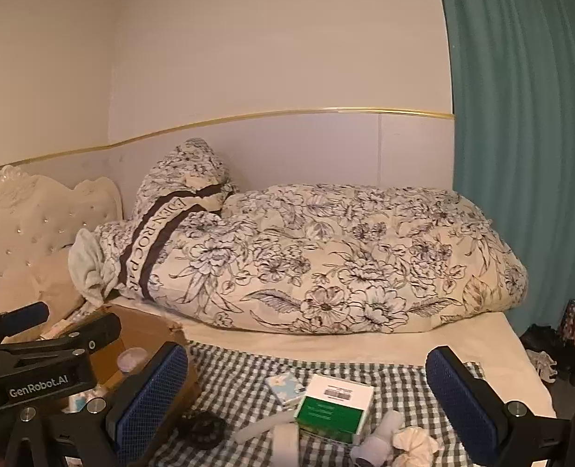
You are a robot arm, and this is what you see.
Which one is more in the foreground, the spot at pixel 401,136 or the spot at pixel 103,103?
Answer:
the spot at pixel 401,136
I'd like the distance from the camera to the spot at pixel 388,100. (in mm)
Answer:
1115 mm
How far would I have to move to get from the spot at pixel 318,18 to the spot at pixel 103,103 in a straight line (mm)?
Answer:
1535 mm
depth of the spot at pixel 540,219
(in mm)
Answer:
1015 mm
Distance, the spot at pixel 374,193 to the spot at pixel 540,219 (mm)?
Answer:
978 mm
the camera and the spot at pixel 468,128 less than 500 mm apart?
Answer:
nope
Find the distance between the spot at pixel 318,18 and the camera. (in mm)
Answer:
1100 mm
